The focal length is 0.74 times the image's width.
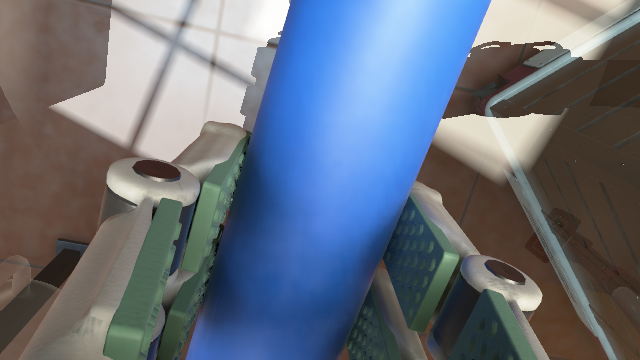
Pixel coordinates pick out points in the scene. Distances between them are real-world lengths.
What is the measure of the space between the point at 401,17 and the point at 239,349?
87 mm

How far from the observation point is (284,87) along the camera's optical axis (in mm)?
104

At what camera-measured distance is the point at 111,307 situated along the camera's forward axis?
51mm

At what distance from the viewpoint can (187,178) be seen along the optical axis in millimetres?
86

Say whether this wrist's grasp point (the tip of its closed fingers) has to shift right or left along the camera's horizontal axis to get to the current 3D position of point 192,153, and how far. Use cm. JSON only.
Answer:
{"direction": "left", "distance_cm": 2.2}

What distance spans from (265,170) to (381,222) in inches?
1.18

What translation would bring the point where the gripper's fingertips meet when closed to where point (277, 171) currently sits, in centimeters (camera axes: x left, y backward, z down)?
(0.4, 2.0, -2.3)

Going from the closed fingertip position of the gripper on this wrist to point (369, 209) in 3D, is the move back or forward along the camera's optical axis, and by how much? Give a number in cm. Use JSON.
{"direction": "back", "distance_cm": 2.0}

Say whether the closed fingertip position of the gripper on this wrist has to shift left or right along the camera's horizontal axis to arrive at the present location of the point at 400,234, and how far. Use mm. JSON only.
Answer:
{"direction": "right", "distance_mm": 26}

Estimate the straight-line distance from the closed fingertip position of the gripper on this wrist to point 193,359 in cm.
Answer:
4.2

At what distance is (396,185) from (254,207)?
0.034 m

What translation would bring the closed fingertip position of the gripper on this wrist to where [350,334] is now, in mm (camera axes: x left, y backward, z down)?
(-14, -13, 24)

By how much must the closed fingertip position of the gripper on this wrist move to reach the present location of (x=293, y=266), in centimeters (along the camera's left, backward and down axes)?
(0.1, 1.7, -0.1)

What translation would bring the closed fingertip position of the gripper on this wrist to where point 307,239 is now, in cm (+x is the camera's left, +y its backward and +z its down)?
(-0.3, 1.9, -0.8)

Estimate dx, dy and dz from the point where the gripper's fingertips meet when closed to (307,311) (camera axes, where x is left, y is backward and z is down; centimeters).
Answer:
(-0.2, 1.3, 1.1)

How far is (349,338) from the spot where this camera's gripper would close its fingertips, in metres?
0.032

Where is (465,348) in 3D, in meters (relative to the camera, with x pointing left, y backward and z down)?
(-0.026, -0.086, 0.031)

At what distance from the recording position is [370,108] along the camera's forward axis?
9.8 cm

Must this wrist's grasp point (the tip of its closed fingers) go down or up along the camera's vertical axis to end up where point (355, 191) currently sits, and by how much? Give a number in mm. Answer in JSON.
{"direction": "up", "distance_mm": 19}

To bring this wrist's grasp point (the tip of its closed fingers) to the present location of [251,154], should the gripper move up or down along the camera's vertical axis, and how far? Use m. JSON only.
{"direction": "up", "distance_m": 0.027}
